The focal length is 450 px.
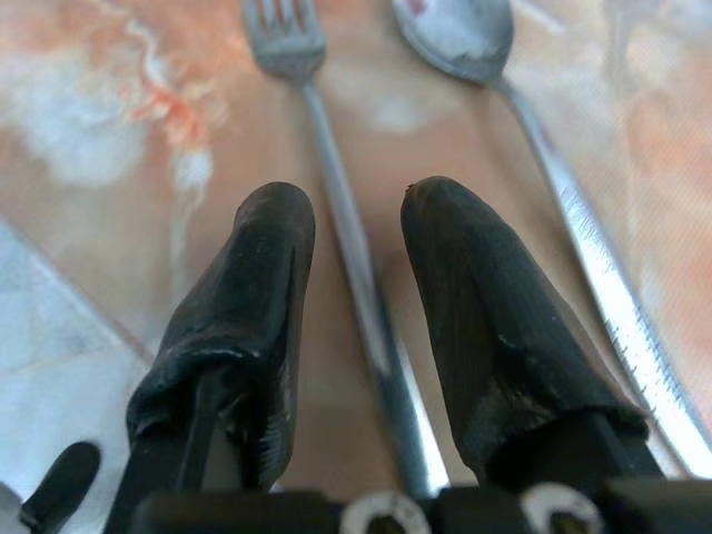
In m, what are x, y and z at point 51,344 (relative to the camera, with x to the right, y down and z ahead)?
(-0.074, 0.020, 0.110)

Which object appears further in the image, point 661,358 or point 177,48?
point 177,48

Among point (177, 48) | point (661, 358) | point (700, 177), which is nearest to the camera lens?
point (661, 358)

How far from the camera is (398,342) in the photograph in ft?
0.322

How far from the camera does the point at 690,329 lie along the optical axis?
109 mm

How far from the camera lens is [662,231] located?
0.404 feet

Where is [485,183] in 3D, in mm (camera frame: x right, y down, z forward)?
(37, -23, 127)

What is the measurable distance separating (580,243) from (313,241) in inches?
2.82

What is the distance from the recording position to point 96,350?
110 mm

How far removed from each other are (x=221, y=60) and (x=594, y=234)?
12.8 centimetres

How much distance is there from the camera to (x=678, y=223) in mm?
125

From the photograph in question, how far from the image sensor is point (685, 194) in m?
0.129

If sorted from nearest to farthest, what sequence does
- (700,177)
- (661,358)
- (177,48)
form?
(661,358)
(700,177)
(177,48)

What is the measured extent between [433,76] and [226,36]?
72mm

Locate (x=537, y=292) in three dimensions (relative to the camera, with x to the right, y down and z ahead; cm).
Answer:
(2.5, 0.4, 6.2)

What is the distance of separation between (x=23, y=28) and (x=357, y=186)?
135mm

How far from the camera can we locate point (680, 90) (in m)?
0.148

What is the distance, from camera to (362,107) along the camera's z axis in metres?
0.140

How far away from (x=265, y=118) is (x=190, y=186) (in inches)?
1.23

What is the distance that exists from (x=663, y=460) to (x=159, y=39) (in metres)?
0.192

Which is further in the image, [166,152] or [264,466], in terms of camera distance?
[166,152]

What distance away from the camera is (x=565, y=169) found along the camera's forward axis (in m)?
0.130

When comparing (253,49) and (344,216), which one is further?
(253,49)
